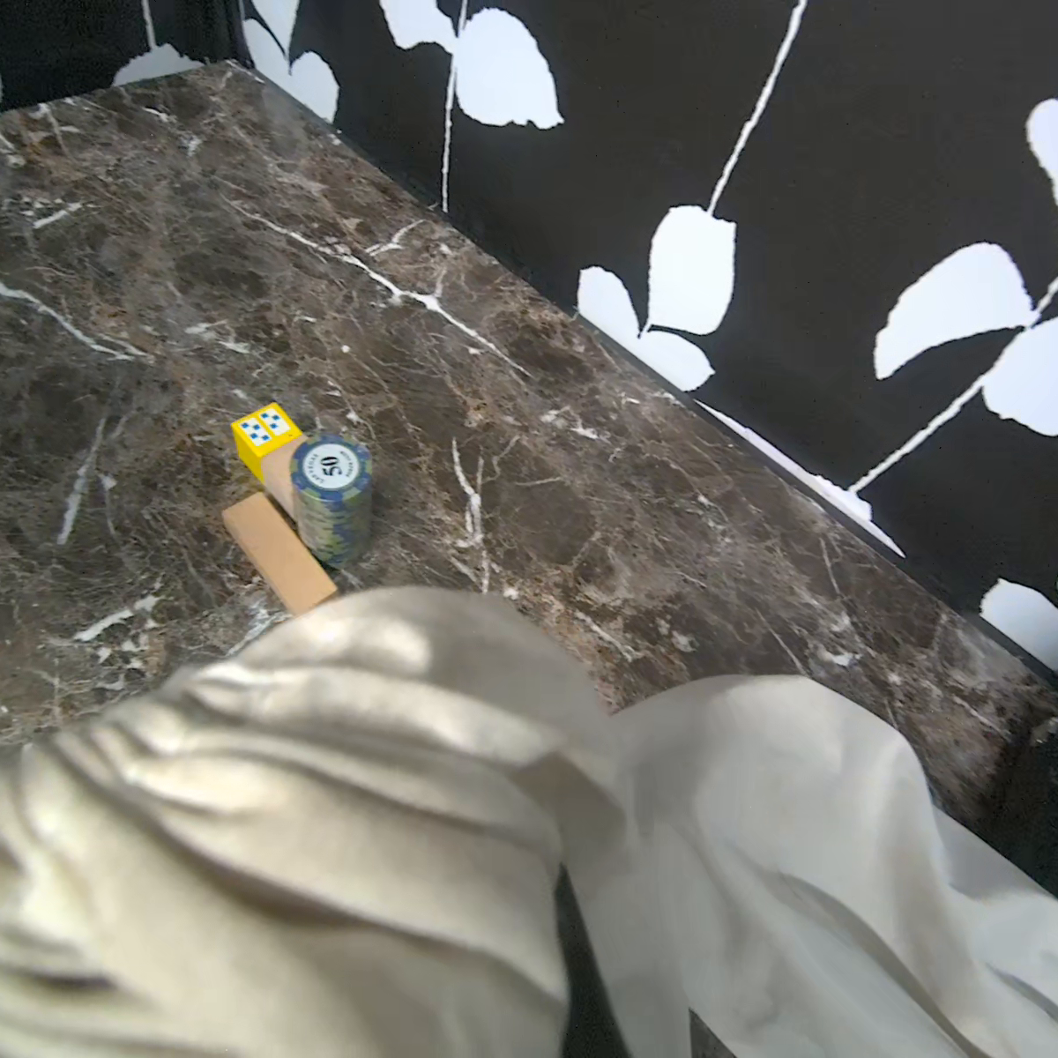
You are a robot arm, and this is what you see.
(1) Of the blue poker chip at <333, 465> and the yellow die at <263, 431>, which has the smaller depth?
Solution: The blue poker chip.
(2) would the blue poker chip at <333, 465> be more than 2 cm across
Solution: Yes.
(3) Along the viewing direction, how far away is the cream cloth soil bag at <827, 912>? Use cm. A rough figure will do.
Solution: 22 cm.
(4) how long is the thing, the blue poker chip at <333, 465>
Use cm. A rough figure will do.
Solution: 7 cm.
